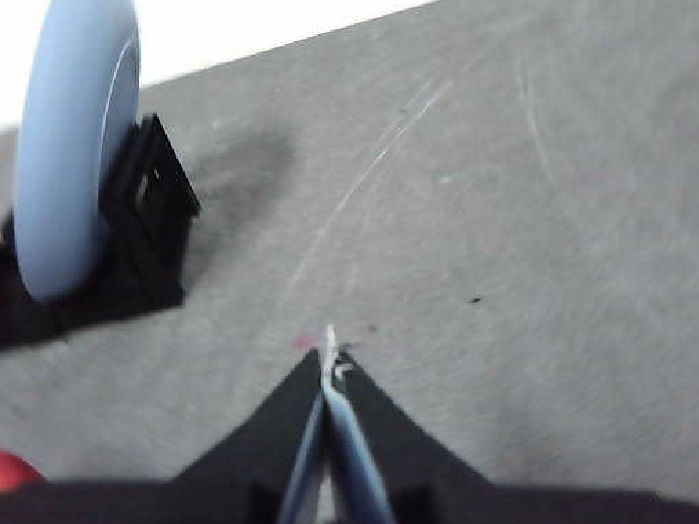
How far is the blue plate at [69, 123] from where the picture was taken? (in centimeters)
around 29.2 cm
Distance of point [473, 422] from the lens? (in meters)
around 0.252 m
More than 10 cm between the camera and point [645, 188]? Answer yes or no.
yes
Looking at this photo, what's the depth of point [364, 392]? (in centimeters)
around 10.8 cm
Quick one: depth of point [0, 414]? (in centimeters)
around 33.4 cm
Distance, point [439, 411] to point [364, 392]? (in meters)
around 0.161 m
